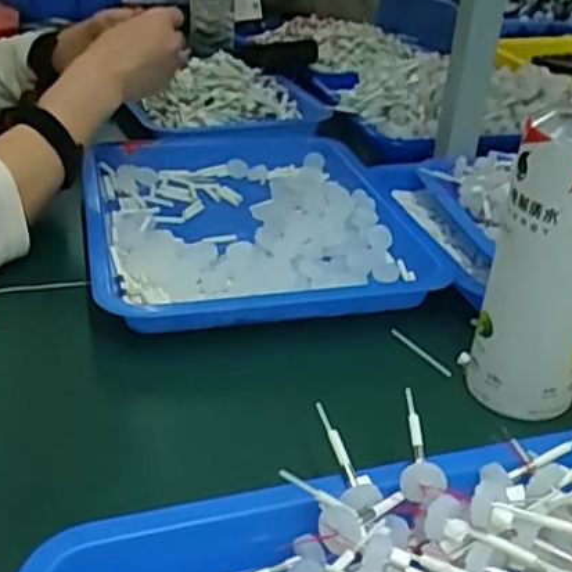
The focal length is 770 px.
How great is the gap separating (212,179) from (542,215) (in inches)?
17.07

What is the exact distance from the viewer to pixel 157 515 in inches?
13.83

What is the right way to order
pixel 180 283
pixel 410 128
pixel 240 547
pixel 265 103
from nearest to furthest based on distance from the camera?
pixel 240 547, pixel 180 283, pixel 410 128, pixel 265 103

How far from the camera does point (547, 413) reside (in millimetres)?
479

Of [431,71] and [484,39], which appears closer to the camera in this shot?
[484,39]

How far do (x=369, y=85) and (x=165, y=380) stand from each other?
21.58 inches

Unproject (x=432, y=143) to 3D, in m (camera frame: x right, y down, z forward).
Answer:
(0.156, -0.151, 0.840)

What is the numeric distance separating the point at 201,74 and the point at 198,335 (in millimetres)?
563

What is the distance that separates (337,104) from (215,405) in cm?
51.7

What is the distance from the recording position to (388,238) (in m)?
0.66

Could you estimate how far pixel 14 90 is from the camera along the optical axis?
0.94 m

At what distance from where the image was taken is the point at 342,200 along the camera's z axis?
2.348ft

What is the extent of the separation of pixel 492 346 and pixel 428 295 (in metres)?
0.10

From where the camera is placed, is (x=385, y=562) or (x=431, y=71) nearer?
(x=385, y=562)

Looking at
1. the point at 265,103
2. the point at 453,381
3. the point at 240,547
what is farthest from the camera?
the point at 265,103

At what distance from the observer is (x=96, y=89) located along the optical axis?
711 millimetres

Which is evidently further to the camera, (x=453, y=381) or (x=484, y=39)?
(x=484, y=39)

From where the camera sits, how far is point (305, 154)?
32.24 inches

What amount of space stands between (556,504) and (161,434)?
0.26 meters

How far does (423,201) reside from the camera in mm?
751

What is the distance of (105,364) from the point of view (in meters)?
0.53

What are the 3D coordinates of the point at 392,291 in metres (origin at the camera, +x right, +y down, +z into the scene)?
(0.077, 0.004, 0.562)

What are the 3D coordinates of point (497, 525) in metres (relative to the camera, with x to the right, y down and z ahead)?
(0.093, 0.105, 0.334)
